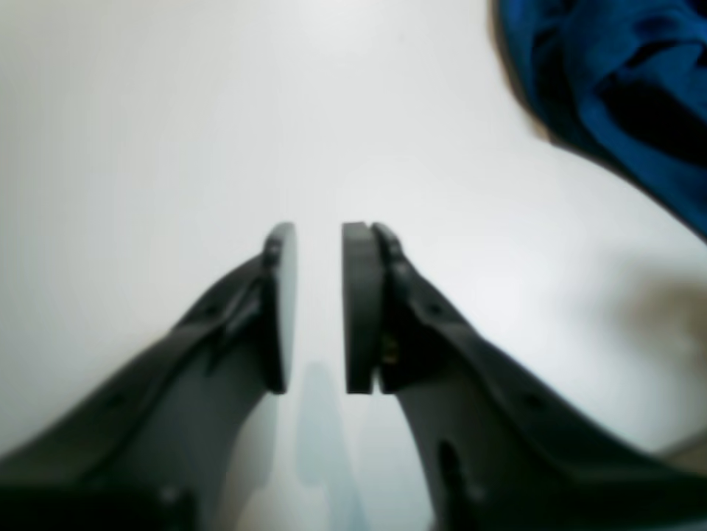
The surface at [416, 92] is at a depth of 23.3 cm.
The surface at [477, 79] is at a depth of 23.5 cm.
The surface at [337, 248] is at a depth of 19.8 cm.
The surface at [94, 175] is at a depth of 20.2 cm.
